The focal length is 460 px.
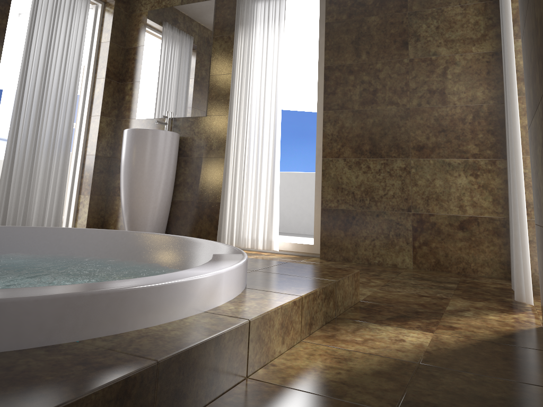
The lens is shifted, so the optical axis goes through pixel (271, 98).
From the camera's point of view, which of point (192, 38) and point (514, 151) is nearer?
point (514, 151)

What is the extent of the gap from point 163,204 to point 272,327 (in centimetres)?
263

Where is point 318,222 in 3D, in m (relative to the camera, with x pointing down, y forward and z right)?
(0.93, 3.41, 0.35)

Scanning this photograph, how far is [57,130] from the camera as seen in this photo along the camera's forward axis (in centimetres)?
372

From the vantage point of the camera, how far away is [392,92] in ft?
10.7

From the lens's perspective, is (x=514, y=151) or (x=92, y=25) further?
(x=92, y=25)

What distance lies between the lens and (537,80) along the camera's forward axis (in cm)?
135

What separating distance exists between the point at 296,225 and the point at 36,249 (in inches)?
165

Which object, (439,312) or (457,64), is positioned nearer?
(439,312)

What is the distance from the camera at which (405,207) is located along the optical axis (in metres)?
3.07

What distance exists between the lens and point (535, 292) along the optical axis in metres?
2.34

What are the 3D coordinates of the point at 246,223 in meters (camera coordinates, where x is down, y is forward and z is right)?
(0.96, 3.50, -0.19)

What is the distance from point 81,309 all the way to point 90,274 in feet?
3.36

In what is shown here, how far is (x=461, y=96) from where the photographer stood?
3.07 meters

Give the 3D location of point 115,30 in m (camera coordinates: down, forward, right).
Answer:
(-0.65, 4.41, -1.50)

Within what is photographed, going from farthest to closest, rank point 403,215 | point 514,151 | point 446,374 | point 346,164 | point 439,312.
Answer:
point 346,164 → point 403,215 → point 514,151 → point 439,312 → point 446,374

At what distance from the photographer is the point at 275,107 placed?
11.8 feet

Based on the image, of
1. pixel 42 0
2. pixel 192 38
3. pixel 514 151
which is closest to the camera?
pixel 514 151

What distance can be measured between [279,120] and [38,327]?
2829mm

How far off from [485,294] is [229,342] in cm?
171

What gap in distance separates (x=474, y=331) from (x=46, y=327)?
1.35 metres

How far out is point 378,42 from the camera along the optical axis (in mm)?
3401

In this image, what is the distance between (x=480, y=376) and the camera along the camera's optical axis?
113cm
